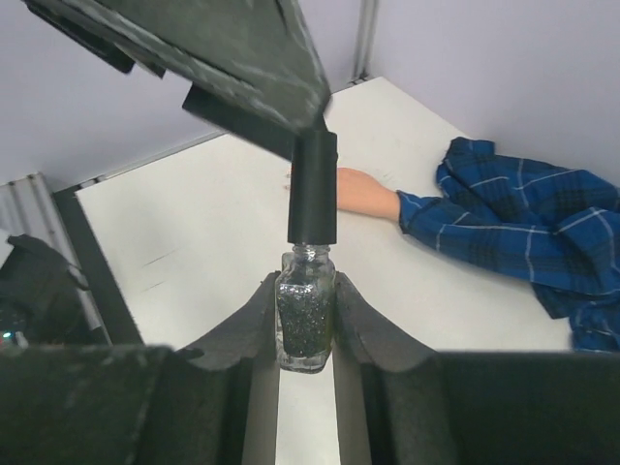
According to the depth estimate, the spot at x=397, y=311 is 52.6 cm from the camera.
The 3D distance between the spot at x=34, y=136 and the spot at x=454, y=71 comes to 75.7 cm.
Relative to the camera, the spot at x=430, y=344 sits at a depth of 49.9 cm.
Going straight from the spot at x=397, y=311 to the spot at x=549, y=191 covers 30.4 cm.
